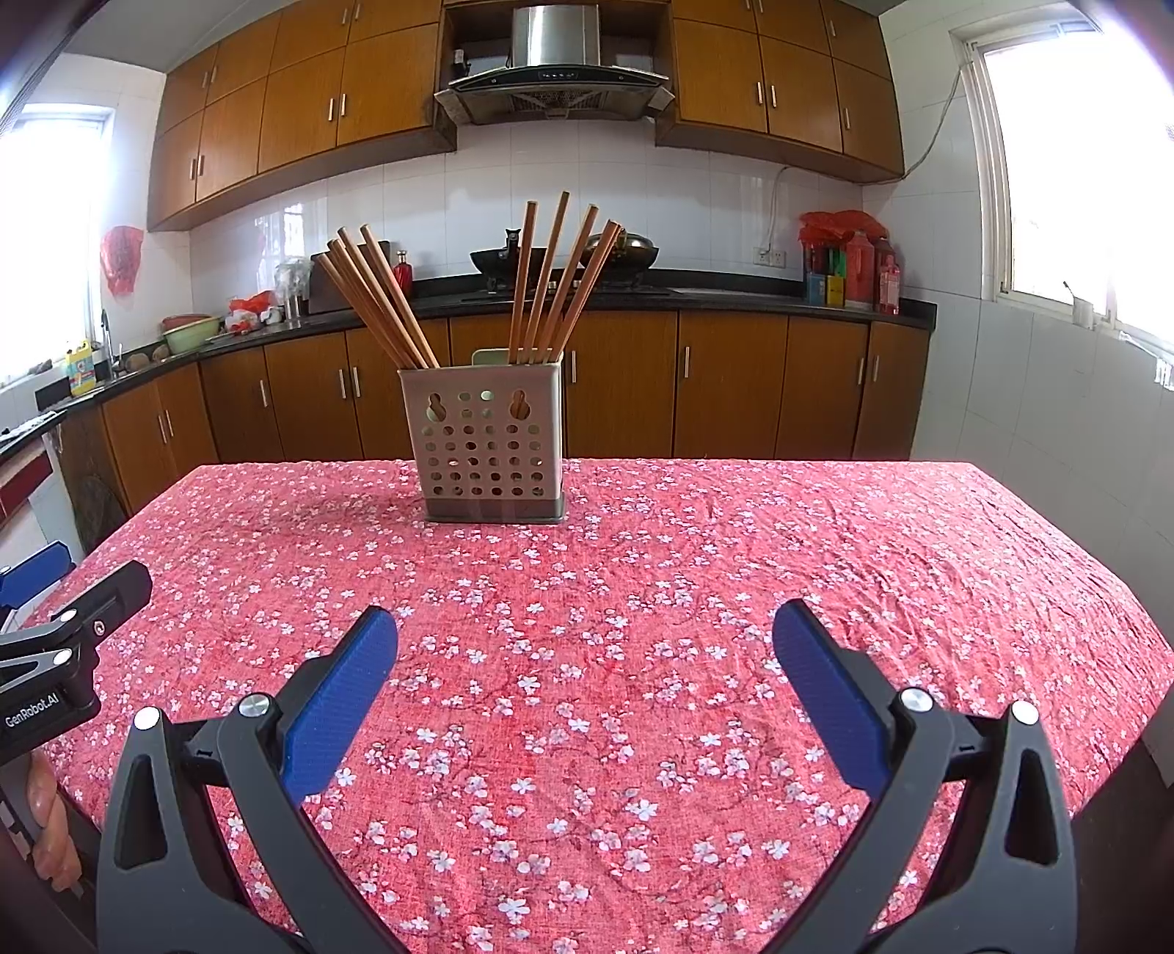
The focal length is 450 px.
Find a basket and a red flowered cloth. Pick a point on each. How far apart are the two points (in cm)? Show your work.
Basket: at (486, 422), depth ≈ 36.2 cm
Red flowered cloth: at (588, 756), depth ≈ 19.5 cm
Difference in the image plane ≈ 20.2 cm
Depth difference = 36.2 - 19.5 = 16.7 cm
Straight-line distance = √(difference in the image plane² + depth difference²) = √(20.2² + 16.7²) = 26.2 cm
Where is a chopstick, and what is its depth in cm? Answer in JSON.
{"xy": [515, 336], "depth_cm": 32.4}
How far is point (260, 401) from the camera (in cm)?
142.5
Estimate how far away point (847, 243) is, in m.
1.559
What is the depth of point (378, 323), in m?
0.308
